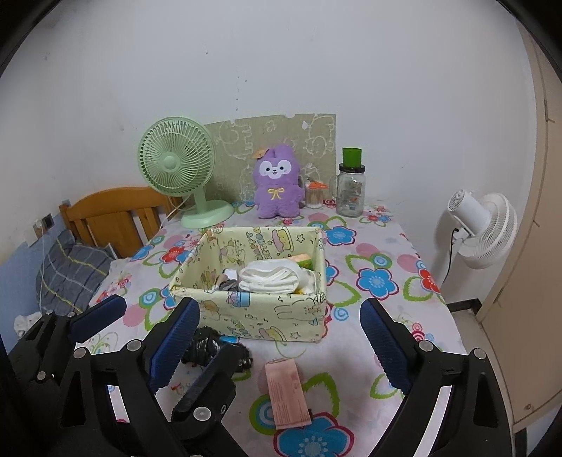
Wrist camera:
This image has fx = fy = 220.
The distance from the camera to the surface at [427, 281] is 339 mm.
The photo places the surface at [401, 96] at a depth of 489 mm.
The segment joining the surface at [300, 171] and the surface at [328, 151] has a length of 120 mm.
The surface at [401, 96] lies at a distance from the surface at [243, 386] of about 814 mm.
